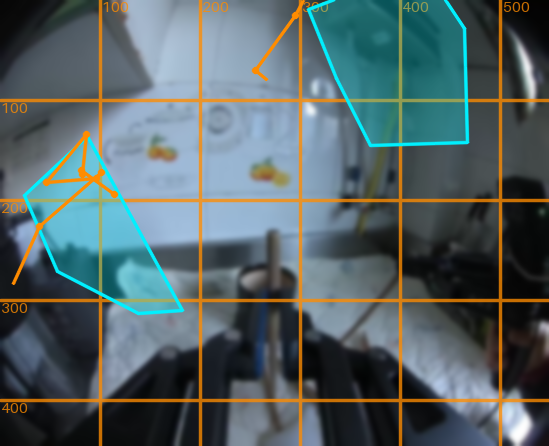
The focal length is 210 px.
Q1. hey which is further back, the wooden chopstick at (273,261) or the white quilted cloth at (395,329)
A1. The white quilted cloth.

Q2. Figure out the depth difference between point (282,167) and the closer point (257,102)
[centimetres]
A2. Around 8.1 centimeters.

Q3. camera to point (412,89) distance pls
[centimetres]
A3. Around 48.9 centimeters.

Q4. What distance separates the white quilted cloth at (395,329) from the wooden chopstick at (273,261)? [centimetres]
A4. Around 39.6 centimeters.

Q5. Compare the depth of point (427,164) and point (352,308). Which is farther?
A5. Point (427,164).

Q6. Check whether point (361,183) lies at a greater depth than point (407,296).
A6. Yes.

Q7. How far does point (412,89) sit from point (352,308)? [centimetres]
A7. Around 76.1 centimeters.

